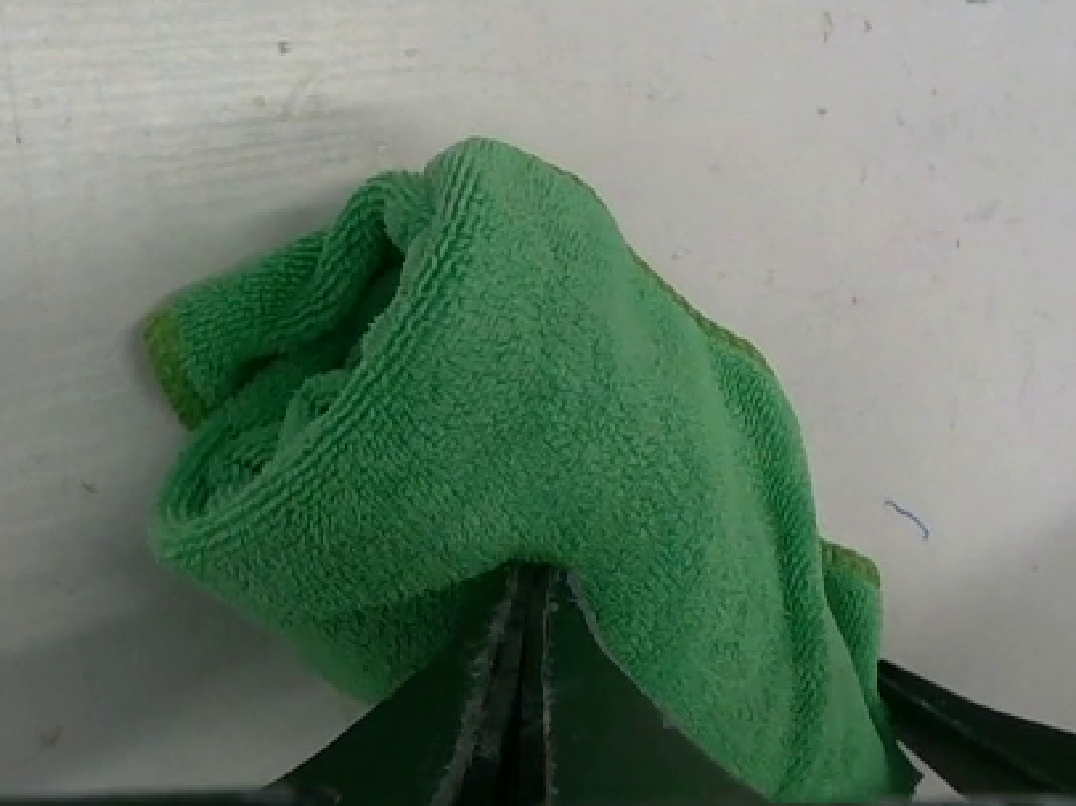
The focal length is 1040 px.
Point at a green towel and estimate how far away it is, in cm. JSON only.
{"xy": [451, 388], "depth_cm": 12.8}
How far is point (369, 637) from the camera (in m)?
0.135
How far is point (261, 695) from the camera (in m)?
0.183
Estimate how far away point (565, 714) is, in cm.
9.1
